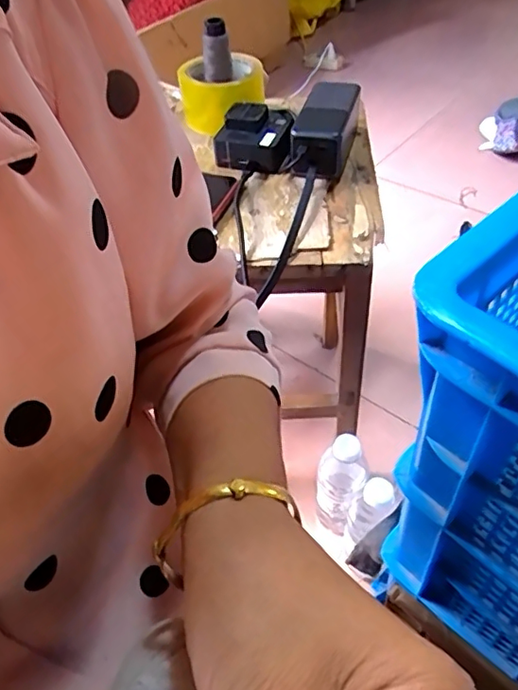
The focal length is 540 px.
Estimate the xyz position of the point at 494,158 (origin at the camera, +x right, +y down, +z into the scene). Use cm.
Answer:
(58.0, -45.9, 133.8)

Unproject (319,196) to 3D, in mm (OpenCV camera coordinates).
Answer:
(61, -150, 547)

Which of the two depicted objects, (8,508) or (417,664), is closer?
(417,664)

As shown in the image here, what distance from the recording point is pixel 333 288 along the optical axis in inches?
20.15

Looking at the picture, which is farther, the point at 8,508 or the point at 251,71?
the point at 251,71

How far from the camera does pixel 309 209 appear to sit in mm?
526

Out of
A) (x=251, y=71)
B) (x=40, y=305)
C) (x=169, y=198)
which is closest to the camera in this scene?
(x=40, y=305)

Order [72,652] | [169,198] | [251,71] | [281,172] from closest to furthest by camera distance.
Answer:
[169,198] → [72,652] → [281,172] → [251,71]

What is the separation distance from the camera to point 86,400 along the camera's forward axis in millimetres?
218

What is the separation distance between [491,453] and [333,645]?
0.245m

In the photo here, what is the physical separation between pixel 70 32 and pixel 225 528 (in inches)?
6.91

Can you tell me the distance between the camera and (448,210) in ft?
4.084

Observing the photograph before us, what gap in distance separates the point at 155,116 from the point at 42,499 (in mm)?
163

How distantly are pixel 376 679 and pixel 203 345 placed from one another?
17.9 centimetres

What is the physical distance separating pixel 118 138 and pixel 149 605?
0.789ft

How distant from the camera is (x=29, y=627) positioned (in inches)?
10.04

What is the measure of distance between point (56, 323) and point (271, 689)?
137mm

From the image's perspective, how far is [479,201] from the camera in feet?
4.070

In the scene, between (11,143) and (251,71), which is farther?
(251,71)

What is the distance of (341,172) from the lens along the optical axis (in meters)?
0.580

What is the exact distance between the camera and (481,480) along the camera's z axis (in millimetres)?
361

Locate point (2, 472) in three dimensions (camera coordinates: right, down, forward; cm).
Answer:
(-9.7, 4.8, 20.5)

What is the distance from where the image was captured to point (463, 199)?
1.256 metres
